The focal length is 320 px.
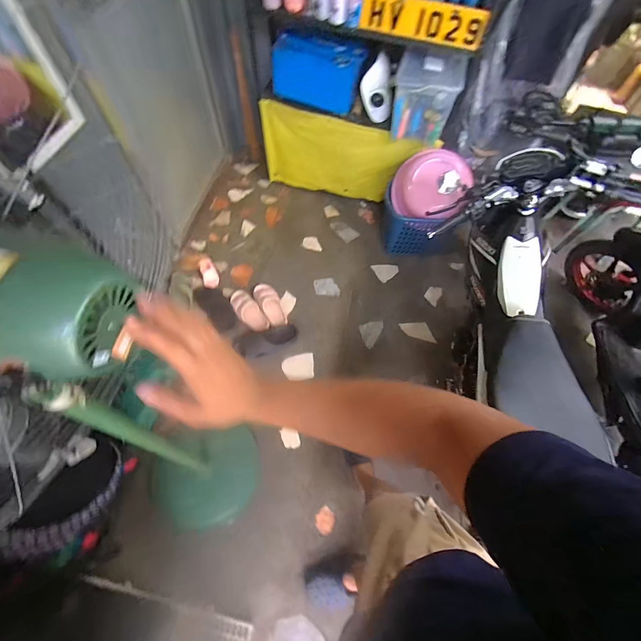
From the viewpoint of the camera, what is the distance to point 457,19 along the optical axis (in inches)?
50.31

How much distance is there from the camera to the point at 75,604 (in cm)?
109.6

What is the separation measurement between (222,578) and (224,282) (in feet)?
4.236

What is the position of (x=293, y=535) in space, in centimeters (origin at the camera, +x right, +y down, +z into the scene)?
(-9.9, 79.9, 120.1)

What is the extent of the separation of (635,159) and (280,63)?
1546 mm

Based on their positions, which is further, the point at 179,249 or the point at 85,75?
the point at 179,249

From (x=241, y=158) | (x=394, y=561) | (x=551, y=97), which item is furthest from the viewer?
(x=241, y=158)

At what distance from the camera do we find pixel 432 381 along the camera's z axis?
4.745 ft

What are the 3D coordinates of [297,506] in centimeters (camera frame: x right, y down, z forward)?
(-8.7, 71.4, 124.6)

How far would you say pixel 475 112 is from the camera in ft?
5.340

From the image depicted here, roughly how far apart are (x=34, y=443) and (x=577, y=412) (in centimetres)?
139.1

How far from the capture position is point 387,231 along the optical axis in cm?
183.5

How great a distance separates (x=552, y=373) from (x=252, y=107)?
2063 millimetres

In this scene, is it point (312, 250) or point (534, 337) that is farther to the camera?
point (312, 250)

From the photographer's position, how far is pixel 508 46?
1.411 m

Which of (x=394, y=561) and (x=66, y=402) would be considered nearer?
(x=66, y=402)

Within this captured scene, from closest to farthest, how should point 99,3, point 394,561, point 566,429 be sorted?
point 394,561
point 566,429
point 99,3

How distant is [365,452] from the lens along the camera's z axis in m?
0.350

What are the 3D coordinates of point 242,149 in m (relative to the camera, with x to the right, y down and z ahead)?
(-0.539, -1.188, 2.245)

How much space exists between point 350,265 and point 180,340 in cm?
159.6

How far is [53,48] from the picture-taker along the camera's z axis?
93.3 cm

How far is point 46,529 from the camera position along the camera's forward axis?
2.539 feet

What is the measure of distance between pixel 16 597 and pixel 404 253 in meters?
1.888
